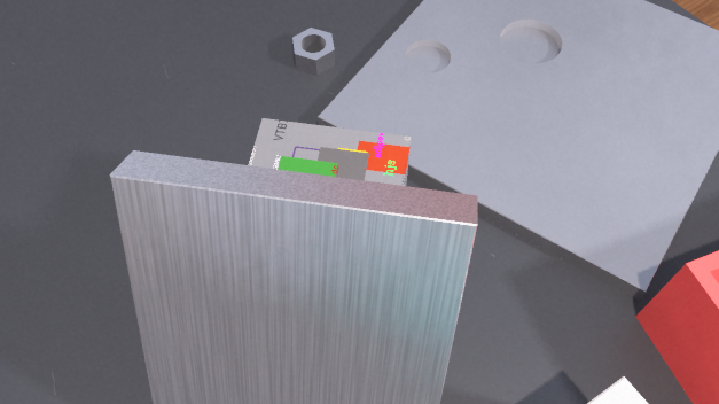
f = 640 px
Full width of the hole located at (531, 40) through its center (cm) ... 4
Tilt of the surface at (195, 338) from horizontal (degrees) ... 64
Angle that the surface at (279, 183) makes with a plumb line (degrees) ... 64
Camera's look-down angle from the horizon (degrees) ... 57
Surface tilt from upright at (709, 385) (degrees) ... 0
